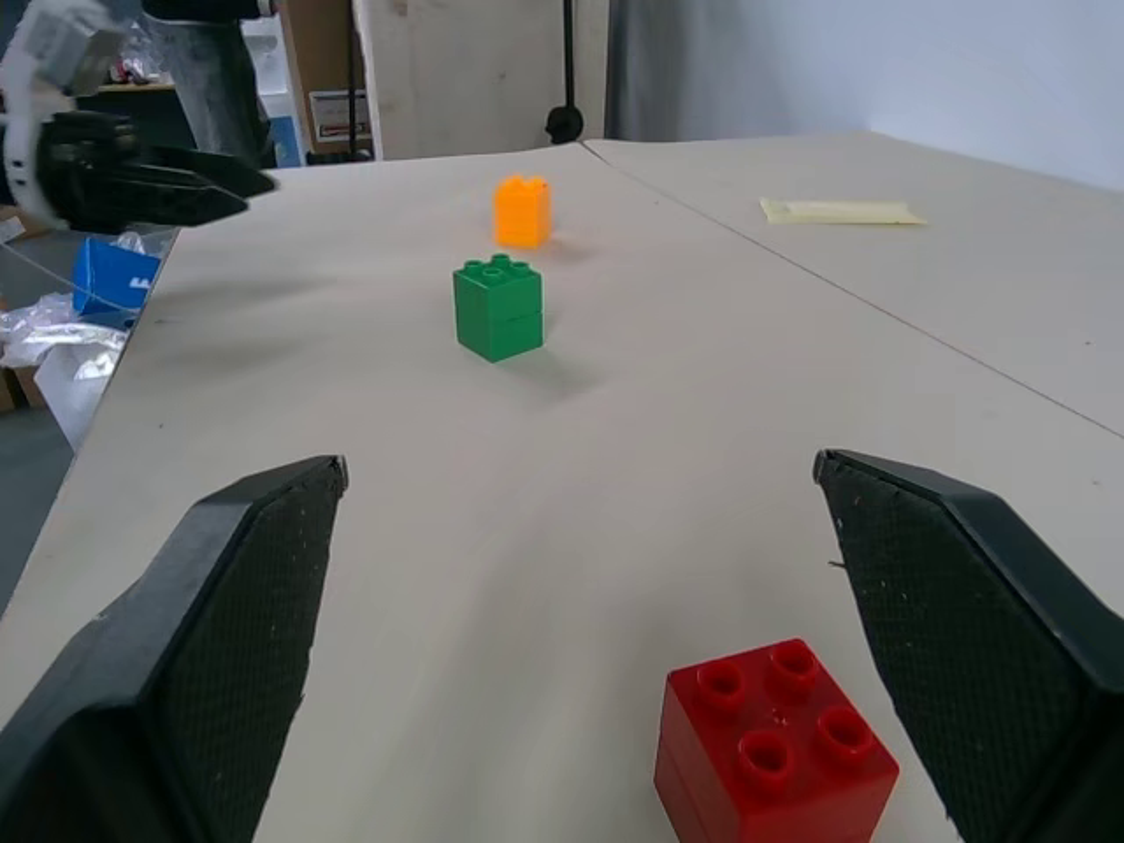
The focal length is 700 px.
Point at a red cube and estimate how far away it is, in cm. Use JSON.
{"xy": [770, 759], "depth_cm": 12.2}
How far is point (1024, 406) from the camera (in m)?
0.293
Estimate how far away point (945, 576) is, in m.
0.072
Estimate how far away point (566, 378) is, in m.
0.321
